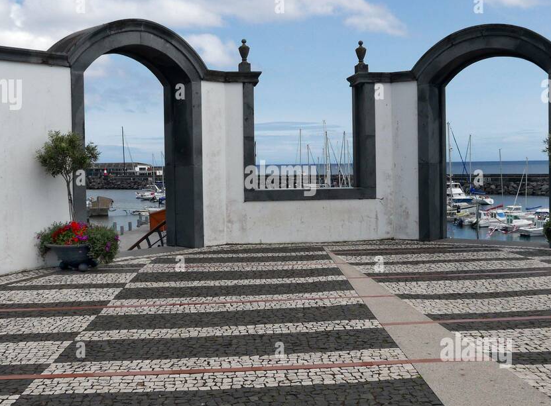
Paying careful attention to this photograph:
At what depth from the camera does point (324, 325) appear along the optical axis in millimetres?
7517

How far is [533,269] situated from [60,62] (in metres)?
9.46

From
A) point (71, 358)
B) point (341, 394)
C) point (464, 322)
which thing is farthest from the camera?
point (464, 322)

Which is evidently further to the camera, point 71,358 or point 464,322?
point 464,322

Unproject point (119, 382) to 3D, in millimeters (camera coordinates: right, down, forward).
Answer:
(-1322, 1525, 5597)

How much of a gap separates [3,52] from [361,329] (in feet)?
26.9

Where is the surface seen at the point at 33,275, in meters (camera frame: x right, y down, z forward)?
(-4.29, 1.28, 11.73)

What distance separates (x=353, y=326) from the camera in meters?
7.44

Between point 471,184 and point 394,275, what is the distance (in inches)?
2208

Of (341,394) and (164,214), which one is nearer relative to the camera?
(341,394)

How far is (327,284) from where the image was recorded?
1029 cm

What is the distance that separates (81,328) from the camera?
25.0 ft

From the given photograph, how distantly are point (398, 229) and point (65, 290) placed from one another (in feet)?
29.9

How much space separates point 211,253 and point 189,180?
6.47ft

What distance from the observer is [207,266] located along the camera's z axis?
12.4 meters

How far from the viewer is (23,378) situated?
5.75m

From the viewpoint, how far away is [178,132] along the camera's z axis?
1557 cm

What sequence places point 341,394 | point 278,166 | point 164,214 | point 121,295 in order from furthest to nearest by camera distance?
point 164,214 > point 278,166 > point 121,295 > point 341,394

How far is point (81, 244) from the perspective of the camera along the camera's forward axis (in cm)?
1201

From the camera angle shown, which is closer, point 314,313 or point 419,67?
point 314,313

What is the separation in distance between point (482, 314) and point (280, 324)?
8.21 feet

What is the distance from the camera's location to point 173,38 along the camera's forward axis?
1461cm

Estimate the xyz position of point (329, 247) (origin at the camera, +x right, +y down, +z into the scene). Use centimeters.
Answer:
(128, 104, 1547)
